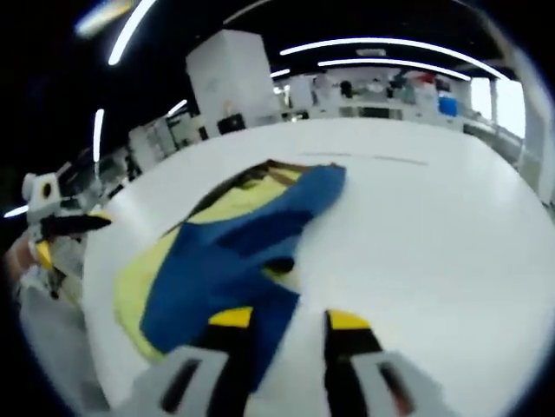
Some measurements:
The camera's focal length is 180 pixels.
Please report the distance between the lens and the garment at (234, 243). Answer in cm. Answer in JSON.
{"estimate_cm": 16}
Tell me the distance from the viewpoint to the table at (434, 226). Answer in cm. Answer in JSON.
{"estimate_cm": 15}
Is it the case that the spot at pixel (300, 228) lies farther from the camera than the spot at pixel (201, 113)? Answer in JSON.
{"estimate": false}
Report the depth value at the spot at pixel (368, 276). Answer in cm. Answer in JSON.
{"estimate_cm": 13}
